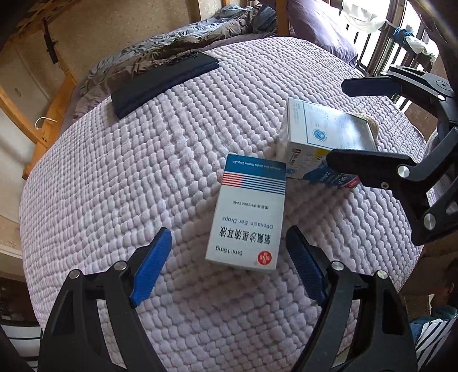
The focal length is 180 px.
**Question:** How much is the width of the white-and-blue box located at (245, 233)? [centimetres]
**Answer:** 4.0 cm

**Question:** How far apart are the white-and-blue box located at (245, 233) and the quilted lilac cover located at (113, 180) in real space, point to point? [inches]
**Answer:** 5.5 in

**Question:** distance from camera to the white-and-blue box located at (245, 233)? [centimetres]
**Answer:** 9.7 cm

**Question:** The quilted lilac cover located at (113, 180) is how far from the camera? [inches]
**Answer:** 5.9 in

